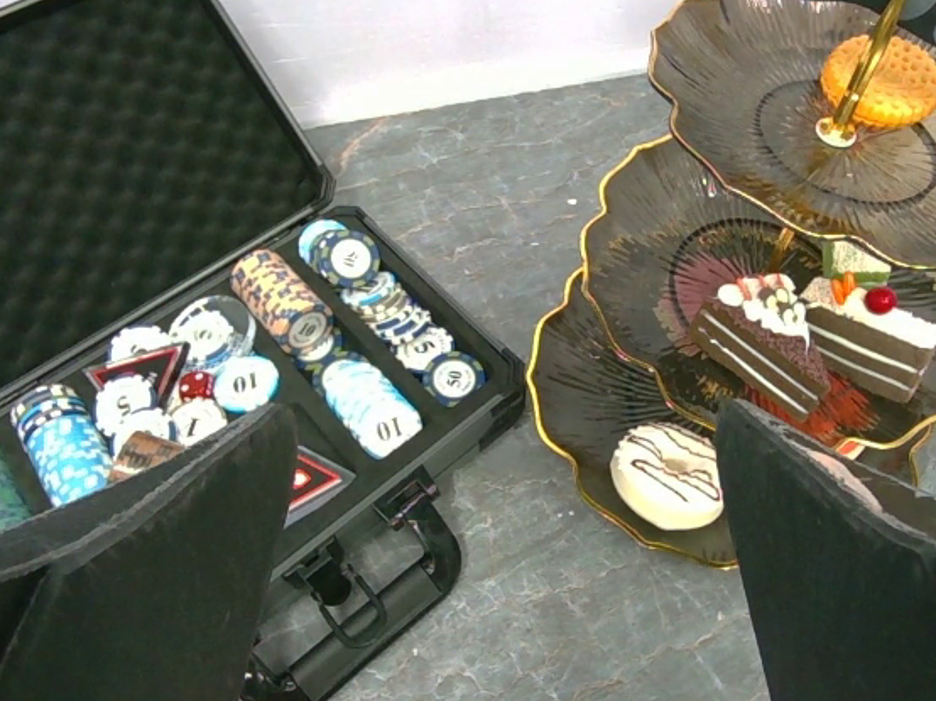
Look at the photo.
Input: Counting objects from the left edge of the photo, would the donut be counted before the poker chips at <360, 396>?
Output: no
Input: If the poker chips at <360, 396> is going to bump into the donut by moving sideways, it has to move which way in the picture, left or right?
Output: right
